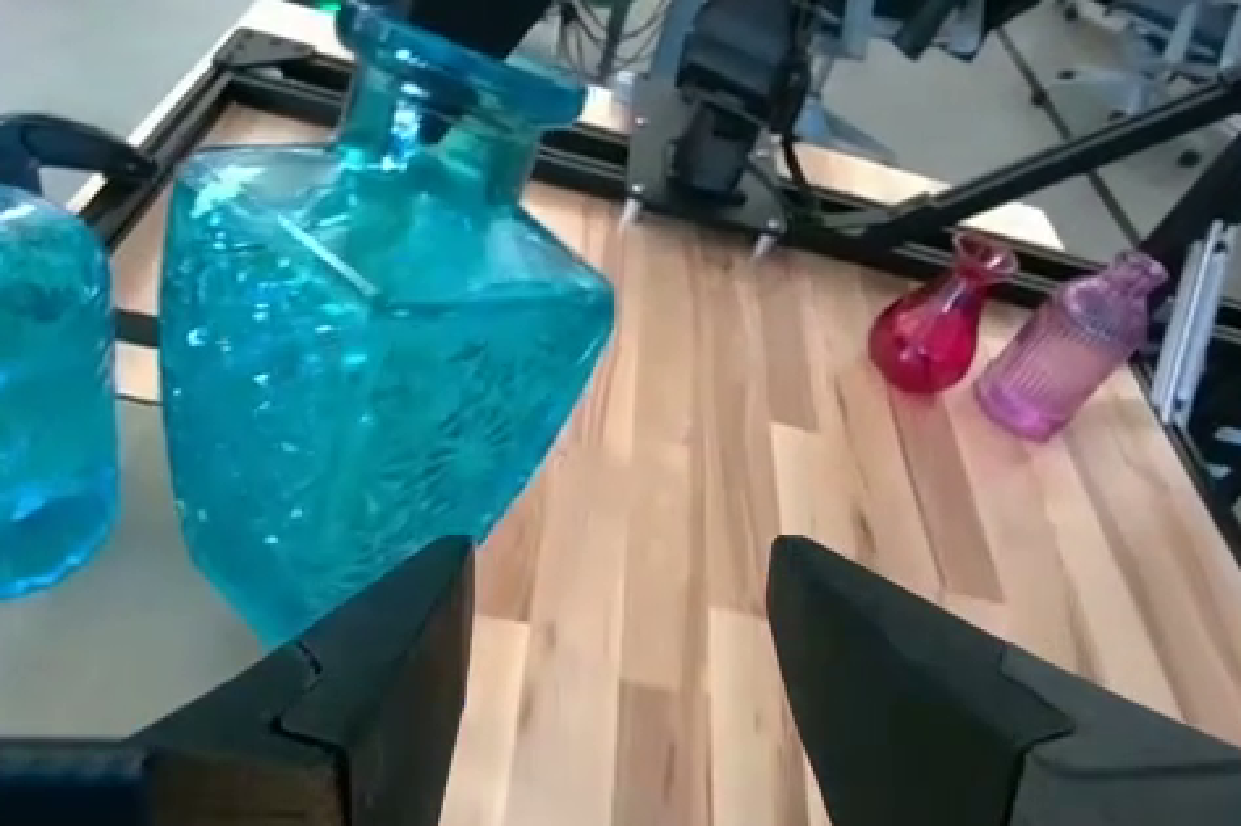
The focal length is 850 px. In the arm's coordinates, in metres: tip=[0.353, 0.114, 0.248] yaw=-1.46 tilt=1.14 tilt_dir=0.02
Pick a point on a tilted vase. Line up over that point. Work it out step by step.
Tilted vase: at (368, 381)
Where the gripper would land: below the picture
Offset right in the picture ≈ -0.038 m
Offset up in the picture ≈ 0.035 m
Picture right, in the arm's axes = (cos(yaw), sin(yaw)) = (cos(-1.46), sin(-1.46)) = (0.111, -0.994)
Picture up, in the arm's axes = (-sin(yaw), cos(yaw)) = (0.994, 0.111)
Move = offset right * picture right + offset up * picture up = -0.038 * (0.111, -0.994) + 0.035 * (0.994, 0.111) = (0.031, 0.042) m
Target = tip + move = (0.353, 0.114) + (0.031, 0.042) = (0.384, 0.156) m
Length of the move = sqrt(0.031^2 + 0.042^2) = 0.052 m
Lined up already (within 0.02 m)? 0.052 >= 0.02, so no
